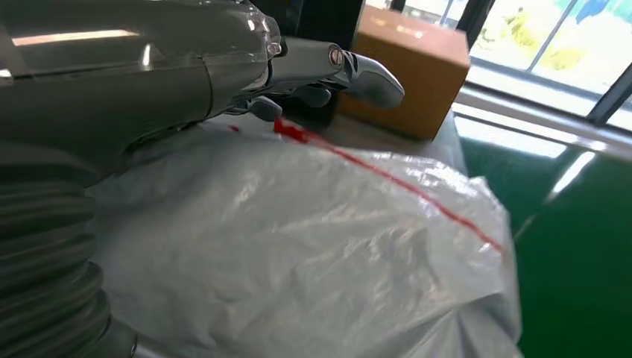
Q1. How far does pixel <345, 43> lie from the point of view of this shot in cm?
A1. 28.9

